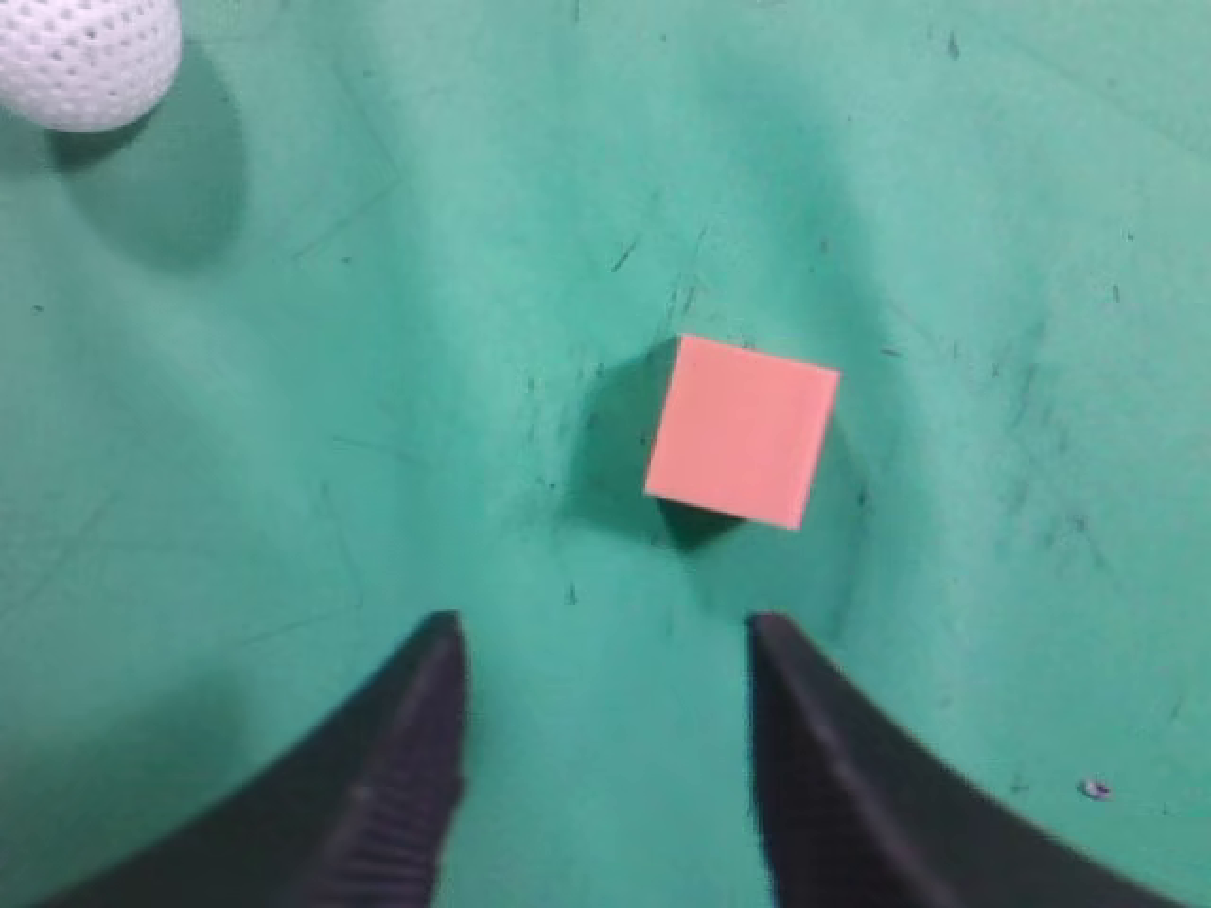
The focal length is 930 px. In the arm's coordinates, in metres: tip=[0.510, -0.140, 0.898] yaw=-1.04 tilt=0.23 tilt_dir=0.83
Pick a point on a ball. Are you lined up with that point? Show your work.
Ball: at (86, 57)
Where the gripper would land: (618, 460)
Error right in the image ≈ -0.096 m
Error up in the image ≈ 0.078 m
Image right, in the arm's axes = (cos(yaw), sin(yaw)) = (cos(-1.04), sin(-1.04)) = (0.506, -0.862)
Image up, in the arm's axes = (-sin(yaw), cos(yaw)) = (0.862, 0.506)
Move = error right · image right + error up · image up = -0.096 · (0.506, -0.862) + 0.078 · (0.862, 0.506) = (0.019, 0.122) m
Goal = tip + move = (0.510, -0.140) + (0.019, 0.122) = (0.529, -0.018) m
Length of the move = √(0.019² + 0.122²) = 0.123 m
Lined up (within 0.02 m)? 0.123 ≥ 0.02, so no
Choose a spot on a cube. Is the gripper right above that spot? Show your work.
Cube: at (742, 428)
Where the gripper would land: (618, 460)
Error right in the image ≈ 0.023 m
Error up in the image ≈ 0.013 m
Image right, in the arm's axes = (cos(yaw), sin(yaw)) = (cos(-1.04), sin(-1.04)) = (0.506, -0.862)
Image up, in the arm's axes = (-sin(yaw), cos(yaw)) = (0.862, 0.506)
Move = error right · image right + error up · image up = 0.023 · (0.506, -0.862) + 0.013 · (0.862, 0.506) = (0.023, -0.013) m
Goal = tip + move = (0.510, -0.140) + (0.023, -0.013) = (0.533, -0.153) m
Length of the move = √(0.023² + (-0.013)²) = 0.026 m
Lined up (within 0.02 m)? 0.026 ≥ 0.02, so no
